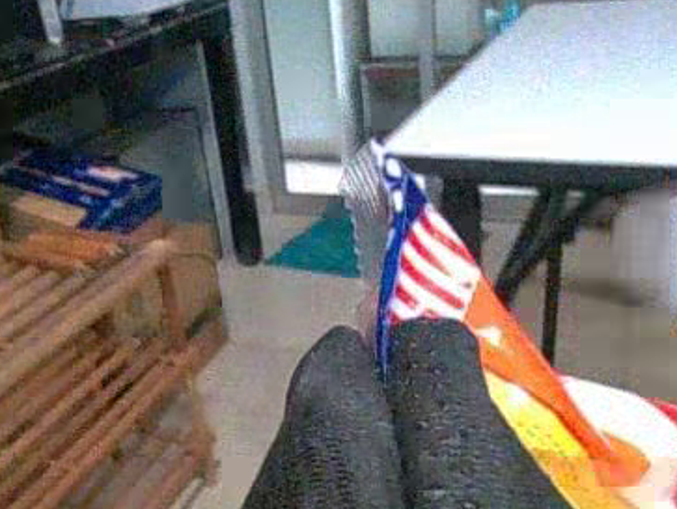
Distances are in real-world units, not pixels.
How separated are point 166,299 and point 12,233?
1.099 feet

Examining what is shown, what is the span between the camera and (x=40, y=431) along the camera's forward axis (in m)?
1.004

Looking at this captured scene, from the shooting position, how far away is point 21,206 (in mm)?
1222

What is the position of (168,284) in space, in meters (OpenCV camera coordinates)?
(-0.247, 0.044, 1.100)

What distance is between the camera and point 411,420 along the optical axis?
0.235 ft

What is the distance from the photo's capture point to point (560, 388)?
4.39 inches

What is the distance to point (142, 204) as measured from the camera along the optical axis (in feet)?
4.432

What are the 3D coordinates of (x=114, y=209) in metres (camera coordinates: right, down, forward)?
(-0.373, -0.074, 1.264)

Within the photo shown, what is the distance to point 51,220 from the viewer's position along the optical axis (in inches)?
47.44

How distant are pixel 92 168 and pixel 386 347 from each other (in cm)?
133.7

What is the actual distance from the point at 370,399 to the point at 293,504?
0.016m

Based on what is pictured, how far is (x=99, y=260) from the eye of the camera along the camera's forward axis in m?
1.015

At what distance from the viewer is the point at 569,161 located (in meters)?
0.534

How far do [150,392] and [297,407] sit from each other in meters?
1.041

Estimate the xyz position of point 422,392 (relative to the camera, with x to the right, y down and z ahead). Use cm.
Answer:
(0.8, 1.4, 7.5)

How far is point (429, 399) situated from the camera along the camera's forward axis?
0.073m
